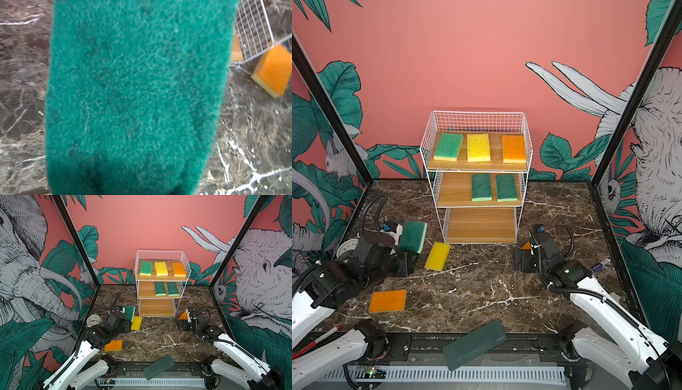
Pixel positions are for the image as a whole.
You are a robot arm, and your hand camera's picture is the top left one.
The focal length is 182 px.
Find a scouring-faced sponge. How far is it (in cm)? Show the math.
Position in the image: (135, 78)
Edge pixels: (47, 80), (222, 101)
Size in pixels = sqrt((222 - 47)**2 + (101 - 80)**2) = 176 px
Physical size ~ 6.2 cm
Depth = focal length * physical size / size in pixels = 182 * 6.2 / 176 = 6.4 cm
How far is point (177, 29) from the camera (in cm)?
6.1
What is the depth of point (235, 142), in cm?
36.9
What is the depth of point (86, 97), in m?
0.064
